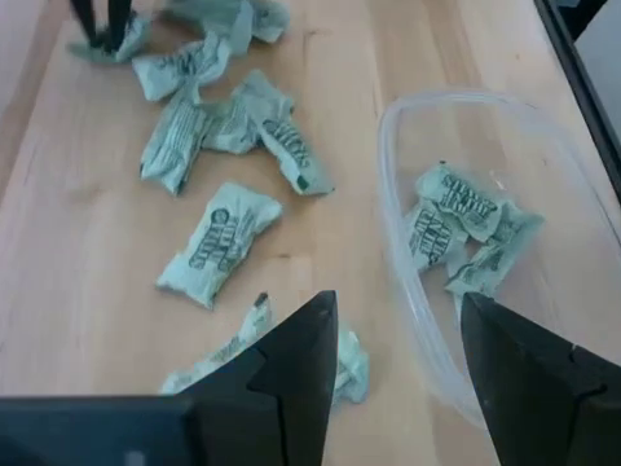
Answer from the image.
1. Determine the left-right offset of the loose sachet seen at x=349, y=365 from the fingertips. Give it in mm.
16 millimetres to the left.
2. Give me the range from the camera to the loose sachet seen at x=349, y=365.
A. 107 millimetres
B. 168 millimetres
C. 69 millimetres
D. 262 millimetres
B. 168 millimetres
3. Using the camera on the wrist, should the hand be nudged up or down to point right at the loose sachet seen at x=349, y=365?
A. up
B. down
B. down
